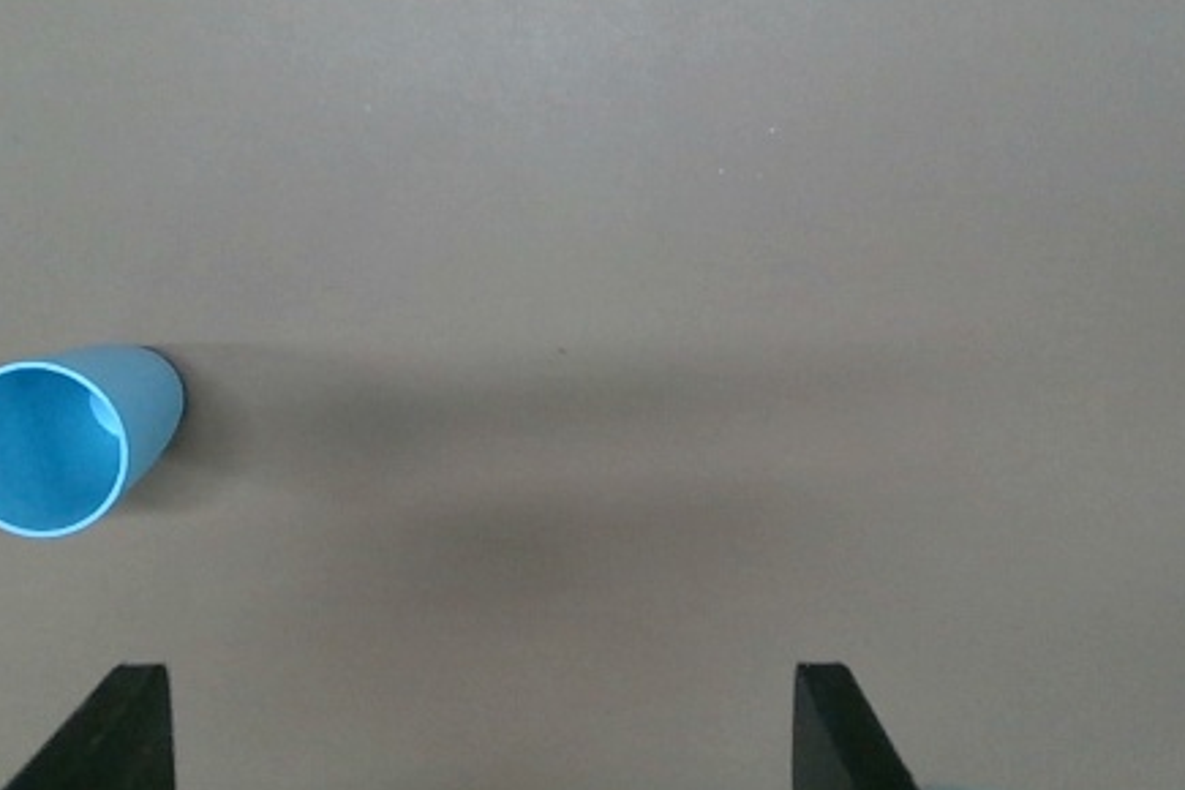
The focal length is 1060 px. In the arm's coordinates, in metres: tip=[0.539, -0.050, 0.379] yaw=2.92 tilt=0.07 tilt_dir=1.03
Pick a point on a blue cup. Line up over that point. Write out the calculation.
Blue cup: at (50, 437)
Where the gripper would land: (551, 289)
Error right in the picture ≈ -0.246 m
Error up in the picture ≈ -0.063 m
Picture right, in the arm's axes = (cos(yaw), sin(yaw)) = (cos(2.92), sin(2.92)) = (-0.976, 0.220)
Picture up, in the arm's axes = (-sin(yaw), cos(yaw)) = (-0.220, -0.976)
Move = error right * picture right + error up * picture up = -0.246 * (-0.976, 0.220) + (-0.063) * (-0.220, -0.976) = (0.254, 0.007) m
Target = tip + move = (0.539, -0.050) + (0.254, 0.007) = (0.793, -0.043) m
Distance to move = sqrt(0.254^2 + 0.007^2) = 0.254 m
Already lined up (within 0.02 m)? 0.254 >= 0.02, so no
